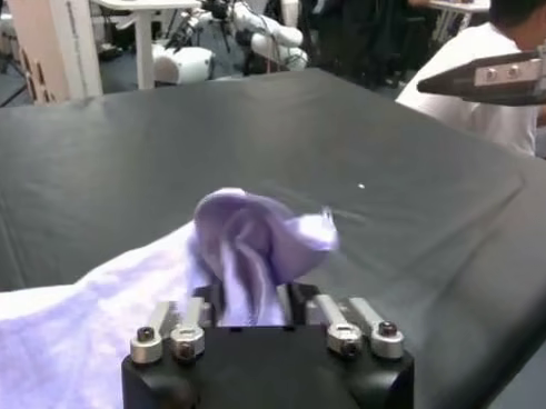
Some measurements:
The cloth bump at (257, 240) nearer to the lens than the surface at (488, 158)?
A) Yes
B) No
A) Yes
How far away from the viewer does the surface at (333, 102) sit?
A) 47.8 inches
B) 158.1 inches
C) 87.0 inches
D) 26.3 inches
D) 26.3 inches
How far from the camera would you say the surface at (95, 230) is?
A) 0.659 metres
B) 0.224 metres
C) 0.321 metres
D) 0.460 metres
C) 0.321 metres
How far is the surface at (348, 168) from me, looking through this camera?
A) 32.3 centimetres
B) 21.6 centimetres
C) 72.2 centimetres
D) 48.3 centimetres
D) 48.3 centimetres
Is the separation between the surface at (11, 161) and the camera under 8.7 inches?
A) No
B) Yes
A) No
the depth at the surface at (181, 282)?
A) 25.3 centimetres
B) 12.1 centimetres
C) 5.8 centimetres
A) 25.3 centimetres
